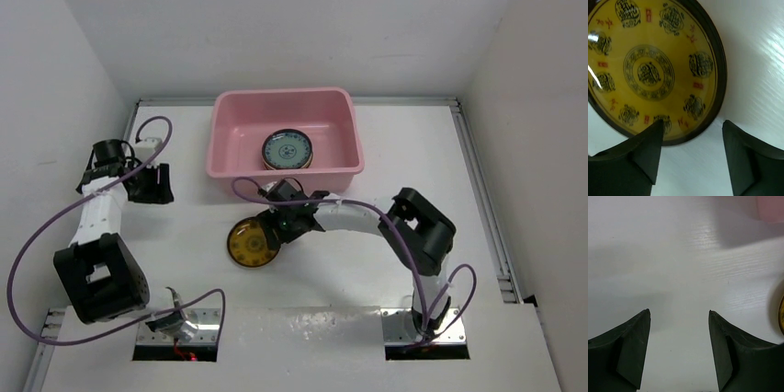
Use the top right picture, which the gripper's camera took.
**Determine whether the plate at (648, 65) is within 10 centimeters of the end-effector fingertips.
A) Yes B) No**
A

